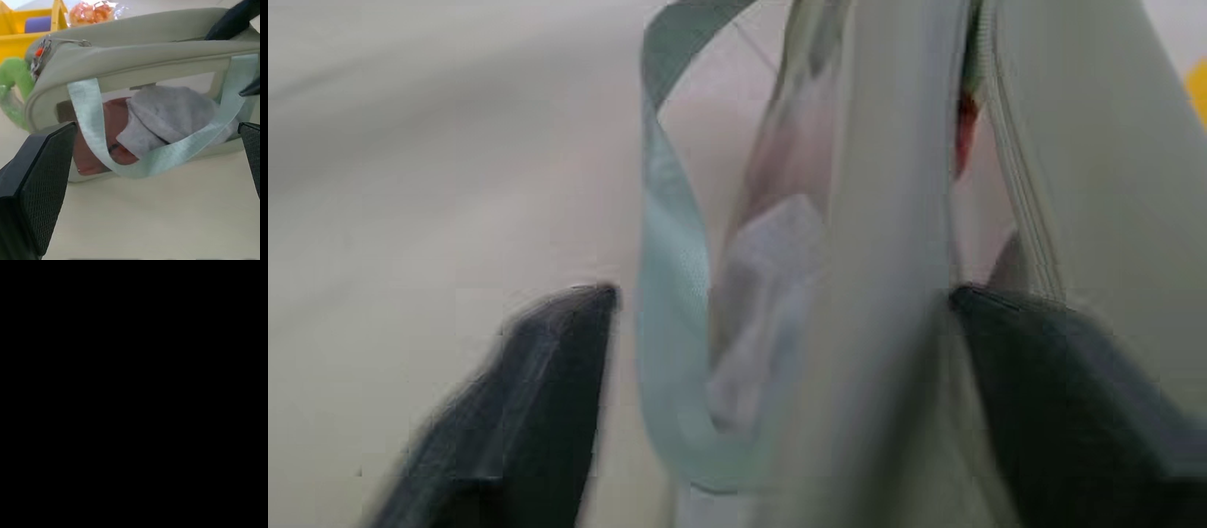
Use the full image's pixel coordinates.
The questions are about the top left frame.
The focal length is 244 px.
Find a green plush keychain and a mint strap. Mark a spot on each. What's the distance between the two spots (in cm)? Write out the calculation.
Green plush keychain: at (8, 85), depth ≈ 23.5 cm
Mint strap: at (156, 161), depth ≈ 23.3 cm
Gap in the image plane ≈ 16.2 cm
Depth gap = 23.5 − 23.3 = 0.2 cm
Straight-line distance = √(gap in the image plane² + depth gap²) = √(16.2² + 0.2²) = 16.2 cm
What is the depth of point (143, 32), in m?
0.23
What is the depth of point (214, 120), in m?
0.24
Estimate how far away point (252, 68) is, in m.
0.20
